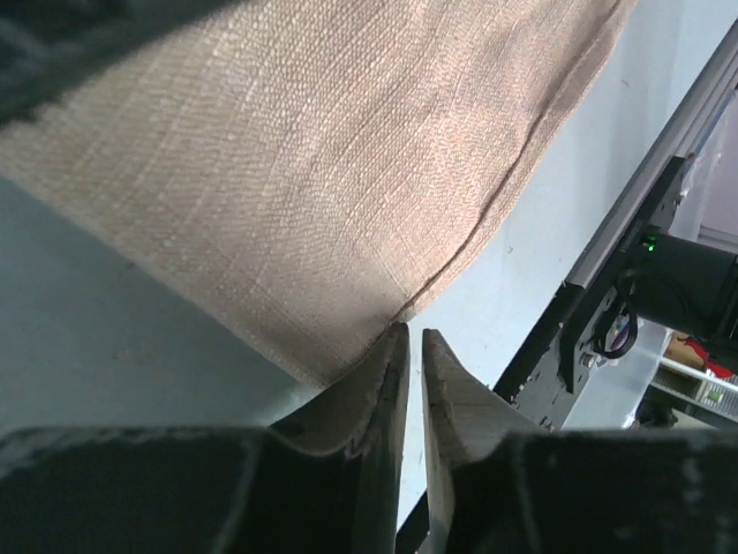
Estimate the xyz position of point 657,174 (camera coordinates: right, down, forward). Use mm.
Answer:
(212, -75, 345)

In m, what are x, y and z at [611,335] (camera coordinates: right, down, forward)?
(0.178, 0.043, 0.347)

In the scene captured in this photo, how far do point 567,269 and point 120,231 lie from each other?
24.1 cm

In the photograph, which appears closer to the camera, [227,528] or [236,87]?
[227,528]

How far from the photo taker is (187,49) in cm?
7.7

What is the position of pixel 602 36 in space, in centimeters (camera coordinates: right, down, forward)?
(9.2, -9.5, 18.7)

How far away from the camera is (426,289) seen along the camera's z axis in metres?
0.153

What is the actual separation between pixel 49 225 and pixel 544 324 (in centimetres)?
26.3

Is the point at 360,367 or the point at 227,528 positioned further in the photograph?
the point at 360,367

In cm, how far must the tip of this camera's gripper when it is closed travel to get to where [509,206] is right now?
6.3

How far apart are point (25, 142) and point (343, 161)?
57 millimetres

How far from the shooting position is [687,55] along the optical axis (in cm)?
31.2

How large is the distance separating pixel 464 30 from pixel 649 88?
0.210m

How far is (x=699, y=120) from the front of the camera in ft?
1.310

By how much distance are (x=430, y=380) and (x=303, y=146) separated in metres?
0.054

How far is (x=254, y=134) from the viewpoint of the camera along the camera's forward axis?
91 mm

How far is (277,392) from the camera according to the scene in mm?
126

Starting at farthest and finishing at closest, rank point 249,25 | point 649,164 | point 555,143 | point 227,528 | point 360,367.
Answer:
point 649,164 > point 555,143 > point 360,367 > point 249,25 > point 227,528

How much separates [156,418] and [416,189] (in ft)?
0.266

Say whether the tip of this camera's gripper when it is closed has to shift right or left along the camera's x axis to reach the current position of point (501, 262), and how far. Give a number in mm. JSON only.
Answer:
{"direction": "right", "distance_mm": 42}

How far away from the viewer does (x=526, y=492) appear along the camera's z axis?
0.032m

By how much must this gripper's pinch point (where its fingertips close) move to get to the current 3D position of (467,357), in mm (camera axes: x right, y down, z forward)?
(30, 15, 57)

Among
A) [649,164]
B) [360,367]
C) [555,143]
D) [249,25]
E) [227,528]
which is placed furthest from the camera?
[649,164]

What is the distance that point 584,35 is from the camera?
17.7 centimetres

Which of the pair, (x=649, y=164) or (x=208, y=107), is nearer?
(x=208, y=107)

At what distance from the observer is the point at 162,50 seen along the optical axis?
0.244 feet

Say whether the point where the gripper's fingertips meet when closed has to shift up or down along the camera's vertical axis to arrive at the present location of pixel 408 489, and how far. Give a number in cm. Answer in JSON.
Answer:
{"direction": "down", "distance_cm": 7.1}
